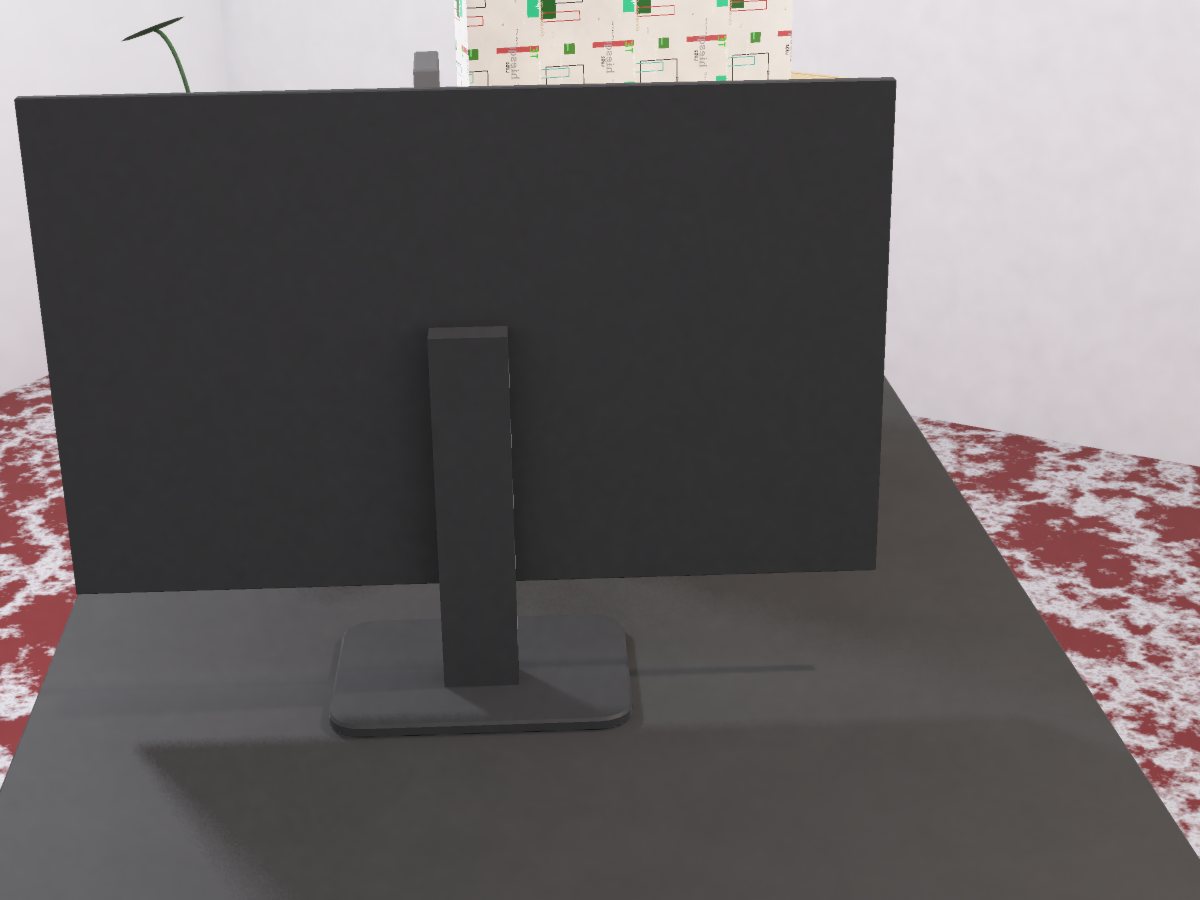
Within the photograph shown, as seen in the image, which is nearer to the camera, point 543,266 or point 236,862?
point 236,862

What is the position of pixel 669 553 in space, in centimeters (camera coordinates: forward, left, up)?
(142.0, -5.1, -7.6)

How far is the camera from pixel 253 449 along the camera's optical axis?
54.18 inches

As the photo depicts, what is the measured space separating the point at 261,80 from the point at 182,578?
4034 mm

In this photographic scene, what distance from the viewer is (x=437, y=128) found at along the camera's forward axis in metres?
1.30

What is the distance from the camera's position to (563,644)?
4.867 ft

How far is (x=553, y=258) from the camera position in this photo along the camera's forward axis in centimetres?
133.4

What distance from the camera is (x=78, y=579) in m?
1.41

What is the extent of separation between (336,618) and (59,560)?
8.112 ft

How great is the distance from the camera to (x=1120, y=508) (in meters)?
4.03

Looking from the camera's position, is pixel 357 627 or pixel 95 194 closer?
pixel 95 194

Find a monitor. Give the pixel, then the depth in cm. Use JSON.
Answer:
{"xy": [465, 357], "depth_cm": 132.9}

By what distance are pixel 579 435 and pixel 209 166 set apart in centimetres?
31.8

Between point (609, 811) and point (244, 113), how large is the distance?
525 millimetres

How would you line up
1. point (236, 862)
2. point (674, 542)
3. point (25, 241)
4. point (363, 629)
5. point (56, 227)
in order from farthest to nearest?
point (25, 241)
point (363, 629)
point (674, 542)
point (56, 227)
point (236, 862)

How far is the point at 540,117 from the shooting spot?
1.30 m

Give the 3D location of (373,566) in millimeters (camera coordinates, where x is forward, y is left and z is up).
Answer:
(1414, 166, -85)

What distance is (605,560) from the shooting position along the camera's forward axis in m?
1.42
